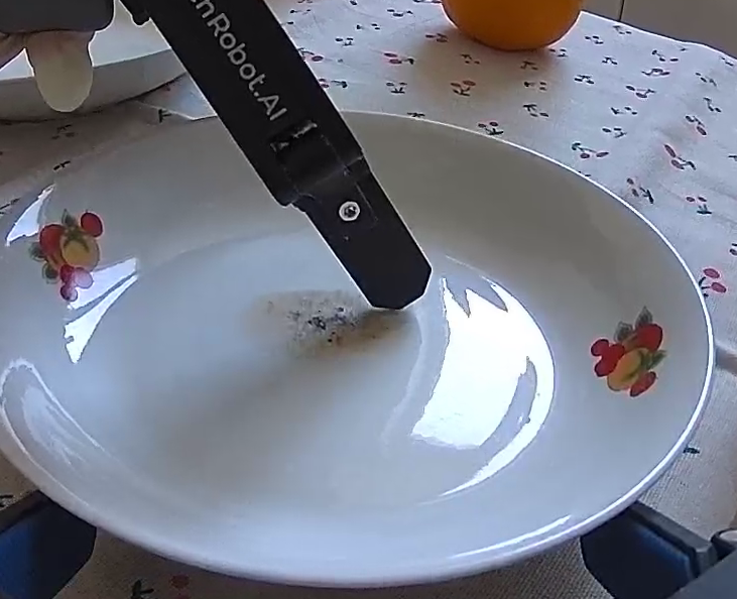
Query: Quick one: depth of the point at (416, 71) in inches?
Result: approx. 14.4 inches
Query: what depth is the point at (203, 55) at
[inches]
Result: approx. 5.2 inches
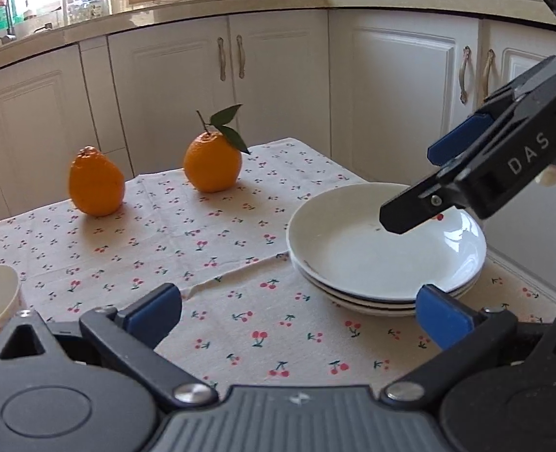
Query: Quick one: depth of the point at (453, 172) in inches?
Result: approx. 5.7 inches
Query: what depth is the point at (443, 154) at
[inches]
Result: approx. 9.7 inches
